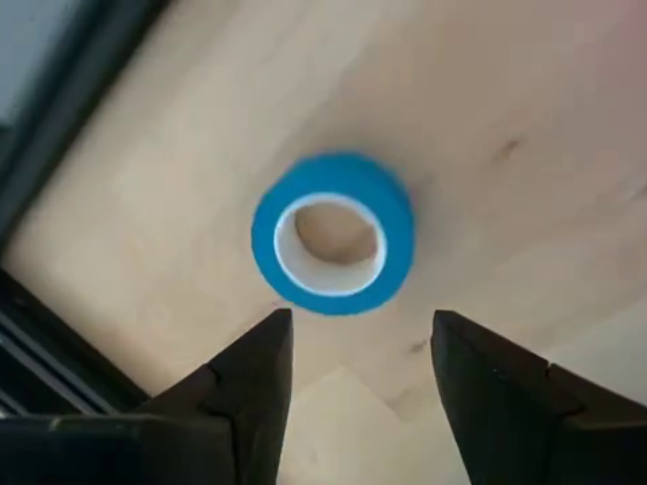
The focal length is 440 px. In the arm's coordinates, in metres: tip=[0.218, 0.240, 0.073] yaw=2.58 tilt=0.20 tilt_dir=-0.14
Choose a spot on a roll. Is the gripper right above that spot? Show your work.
Roll: at (333, 232)
Spot straight below the gripper: (374, 239)
Error right in the image ~ -0.019 m
Error up in the image ~ -0.009 m
Image right, in the arm's axes = (cos(yaw), sin(yaw)) = (cos(2.58), sin(2.58)) = (-0.846, 0.533)
Image up, in the arm's axes = (-sin(yaw), cos(yaw)) = (-0.533, -0.846)
Move = error right * image right + error up * image up = -0.019 * (-0.846, 0.533) + (-0.009) * (-0.533, -0.846) = (0.021, -0.003) m
New position = tip + move = (0.218, 0.240) + (0.021, -0.003) = (0.239, 0.237) m
Length of the move = sqrt(0.021**2 + (-0.003)**2) = 0.021 m
Lined up (within 0.02 m)? 0.021 >= 0.02, so no
